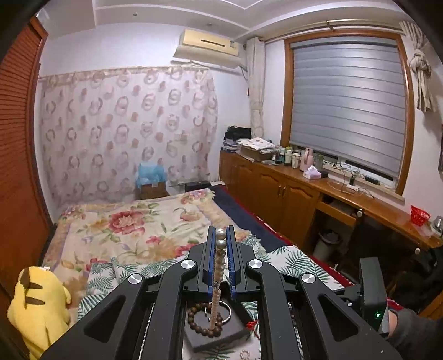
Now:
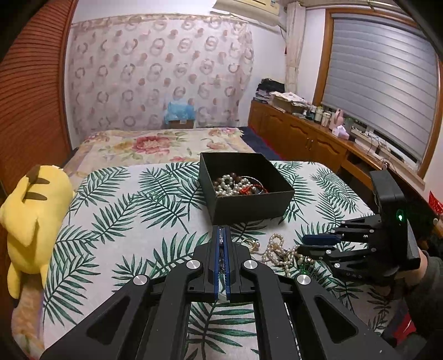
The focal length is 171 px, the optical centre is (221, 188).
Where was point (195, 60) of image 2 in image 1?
[160, 117]
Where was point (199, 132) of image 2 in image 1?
[171, 201]
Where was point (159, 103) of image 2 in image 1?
[130, 166]
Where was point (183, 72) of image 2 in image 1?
[150, 131]
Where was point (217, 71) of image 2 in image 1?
[183, 126]
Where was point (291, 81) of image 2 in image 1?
[257, 124]
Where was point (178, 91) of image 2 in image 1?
[147, 152]
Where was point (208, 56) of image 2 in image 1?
[172, 111]
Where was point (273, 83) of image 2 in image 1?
[240, 130]
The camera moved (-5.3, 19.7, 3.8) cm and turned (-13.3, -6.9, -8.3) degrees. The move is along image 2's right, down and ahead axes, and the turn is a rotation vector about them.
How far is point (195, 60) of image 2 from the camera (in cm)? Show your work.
Match in image 1: (160, 117)
Lens distortion: too large to triangulate
Estimated depth ≈ 158.6 cm
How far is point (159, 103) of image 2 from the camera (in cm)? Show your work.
Match in image 1: (130, 166)
Lens distortion: too large to triangulate
Estimated depth ≈ 176.0 cm
